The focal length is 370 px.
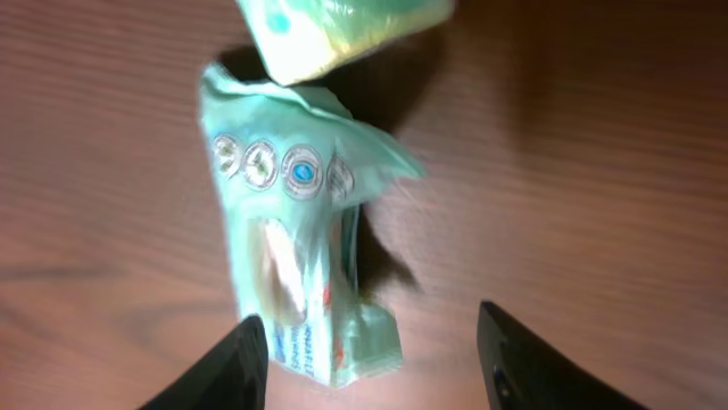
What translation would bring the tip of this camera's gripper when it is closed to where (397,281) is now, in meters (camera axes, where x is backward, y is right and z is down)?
(-0.065, 0.016, -0.001)

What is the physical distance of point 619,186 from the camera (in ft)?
0.42

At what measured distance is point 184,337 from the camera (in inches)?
7.82

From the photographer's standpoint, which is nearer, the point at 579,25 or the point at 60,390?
the point at 579,25

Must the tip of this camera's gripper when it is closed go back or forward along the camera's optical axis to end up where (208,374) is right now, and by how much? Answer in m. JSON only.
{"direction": "back", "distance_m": 0.030}

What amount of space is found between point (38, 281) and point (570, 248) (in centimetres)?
26.3

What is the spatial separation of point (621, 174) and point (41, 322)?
30.1cm

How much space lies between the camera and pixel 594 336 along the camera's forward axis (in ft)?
0.51

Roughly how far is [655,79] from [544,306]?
0.302 feet

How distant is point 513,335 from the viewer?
7.4 centimetres

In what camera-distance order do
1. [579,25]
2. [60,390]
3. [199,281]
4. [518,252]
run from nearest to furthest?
[579,25]
[518,252]
[199,281]
[60,390]

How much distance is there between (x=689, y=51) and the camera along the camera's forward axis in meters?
0.11

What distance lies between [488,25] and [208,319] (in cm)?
18.1

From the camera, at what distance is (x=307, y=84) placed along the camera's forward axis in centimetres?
12.7

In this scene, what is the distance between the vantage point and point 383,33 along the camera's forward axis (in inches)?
3.77

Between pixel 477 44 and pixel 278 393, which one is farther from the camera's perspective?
pixel 278 393

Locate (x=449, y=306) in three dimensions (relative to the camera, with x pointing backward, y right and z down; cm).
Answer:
(-16.1, 3.9, 4.5)

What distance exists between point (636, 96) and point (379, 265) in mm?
108

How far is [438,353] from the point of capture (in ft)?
0.57

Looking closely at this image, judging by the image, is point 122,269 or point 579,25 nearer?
point 579,25

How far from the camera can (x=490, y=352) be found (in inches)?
3.28

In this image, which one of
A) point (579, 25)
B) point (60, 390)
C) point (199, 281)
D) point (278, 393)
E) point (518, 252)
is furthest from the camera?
point (60, 390)

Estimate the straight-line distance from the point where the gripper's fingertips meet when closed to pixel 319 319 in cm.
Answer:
2.8

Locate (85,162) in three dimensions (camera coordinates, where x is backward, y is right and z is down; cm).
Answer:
(-15.9, -12.0, -1.8)

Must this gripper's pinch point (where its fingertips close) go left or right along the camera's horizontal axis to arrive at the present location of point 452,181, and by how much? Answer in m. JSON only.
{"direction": "right", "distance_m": 0.034}

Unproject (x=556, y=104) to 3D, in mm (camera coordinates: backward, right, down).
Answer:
(-119, 64, -32)

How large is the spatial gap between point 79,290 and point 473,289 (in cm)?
20.3
